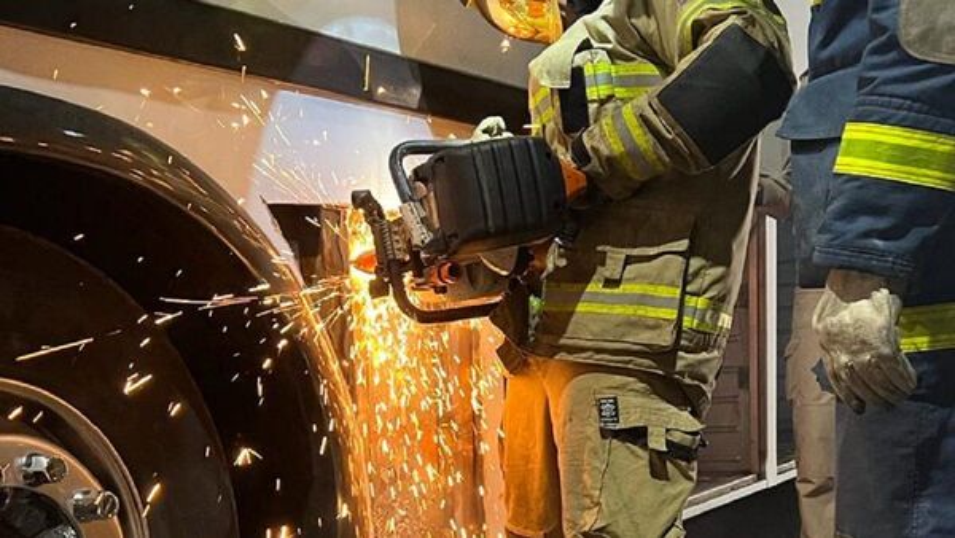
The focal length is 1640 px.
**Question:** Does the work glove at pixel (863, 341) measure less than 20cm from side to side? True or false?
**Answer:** True

